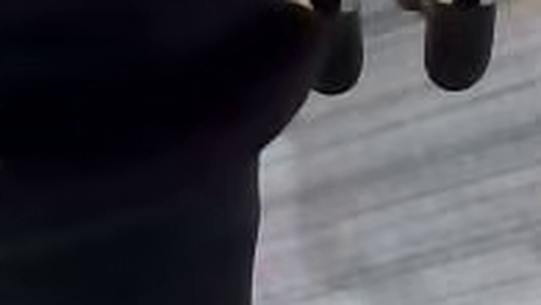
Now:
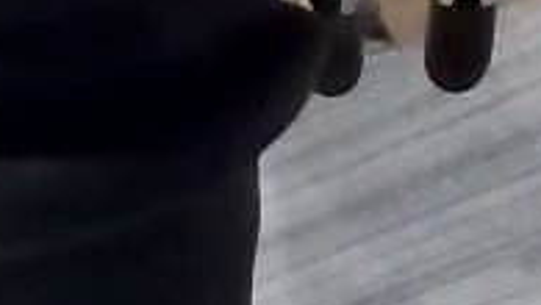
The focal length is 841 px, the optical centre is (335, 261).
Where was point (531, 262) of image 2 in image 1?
out of view
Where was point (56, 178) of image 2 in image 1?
on the gripper
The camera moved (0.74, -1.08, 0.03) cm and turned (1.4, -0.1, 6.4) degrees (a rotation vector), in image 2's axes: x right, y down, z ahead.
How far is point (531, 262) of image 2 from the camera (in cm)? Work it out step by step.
Match in image 1: out of view, so can't triangulate
Estimated depth ≈ 60.0 cm
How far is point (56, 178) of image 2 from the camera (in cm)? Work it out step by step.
Match in image 1: it moves with the camera, so can't triangulate
Estimated depth ≈ 5.0 cm
